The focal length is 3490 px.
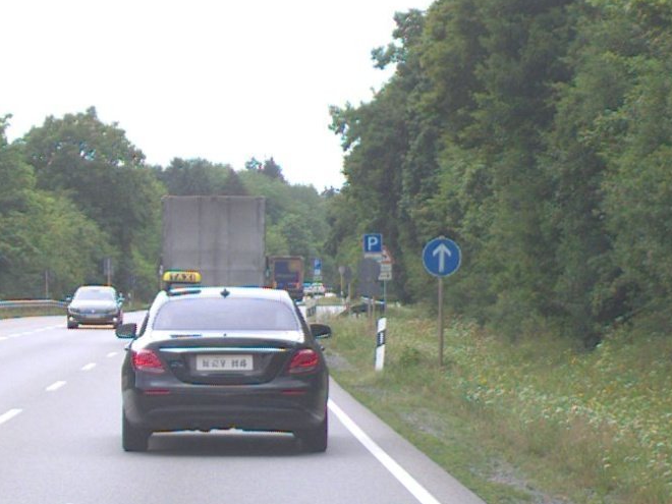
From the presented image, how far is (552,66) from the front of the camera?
60551 mm

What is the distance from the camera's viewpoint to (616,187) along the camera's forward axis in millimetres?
57396

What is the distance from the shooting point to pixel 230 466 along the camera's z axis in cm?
2870

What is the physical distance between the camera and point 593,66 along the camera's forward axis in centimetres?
6004

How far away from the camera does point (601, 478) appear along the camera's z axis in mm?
27819

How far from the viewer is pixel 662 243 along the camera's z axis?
167ft

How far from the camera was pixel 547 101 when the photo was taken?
60895 mm

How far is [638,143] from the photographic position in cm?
5446
